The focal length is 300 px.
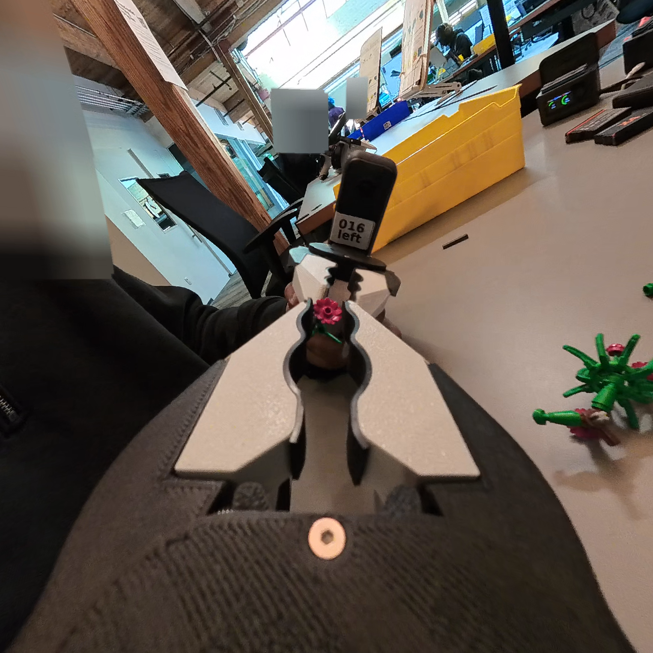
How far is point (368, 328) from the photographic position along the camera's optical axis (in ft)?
0.36

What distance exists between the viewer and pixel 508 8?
13.260 feet

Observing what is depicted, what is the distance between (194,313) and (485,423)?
0.44 meters

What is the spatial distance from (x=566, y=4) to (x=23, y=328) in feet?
10.29

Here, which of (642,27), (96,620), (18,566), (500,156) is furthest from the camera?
(642,27)

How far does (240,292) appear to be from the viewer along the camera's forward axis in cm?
417.9

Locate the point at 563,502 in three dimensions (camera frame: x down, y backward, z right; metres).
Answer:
(0.080, -0.136, 0.108)

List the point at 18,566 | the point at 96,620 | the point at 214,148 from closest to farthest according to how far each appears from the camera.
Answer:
the point at 96,620 → the point at 18,566 → the point at 214,148

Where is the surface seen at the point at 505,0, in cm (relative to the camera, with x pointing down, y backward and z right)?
(-440.0, -411.5, 242.6)

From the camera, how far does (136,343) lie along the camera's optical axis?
0.990 ft

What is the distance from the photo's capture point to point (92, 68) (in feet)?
14.70

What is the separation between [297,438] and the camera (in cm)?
7.1

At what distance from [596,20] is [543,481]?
12.727 ft

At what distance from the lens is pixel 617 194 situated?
11.05 inches

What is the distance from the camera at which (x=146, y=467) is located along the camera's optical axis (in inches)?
2.54

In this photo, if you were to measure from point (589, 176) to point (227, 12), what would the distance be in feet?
22.36

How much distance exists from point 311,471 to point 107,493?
7.40 inches

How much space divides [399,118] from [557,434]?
2085mm

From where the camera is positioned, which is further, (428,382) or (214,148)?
(214,148)

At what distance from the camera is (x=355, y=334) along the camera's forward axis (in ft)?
0.35

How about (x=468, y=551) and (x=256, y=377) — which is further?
(x=256, y=377)

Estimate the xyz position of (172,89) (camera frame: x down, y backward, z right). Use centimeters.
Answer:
(-119.5, -155.1, -77.6)

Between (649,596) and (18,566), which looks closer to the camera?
(649,596)
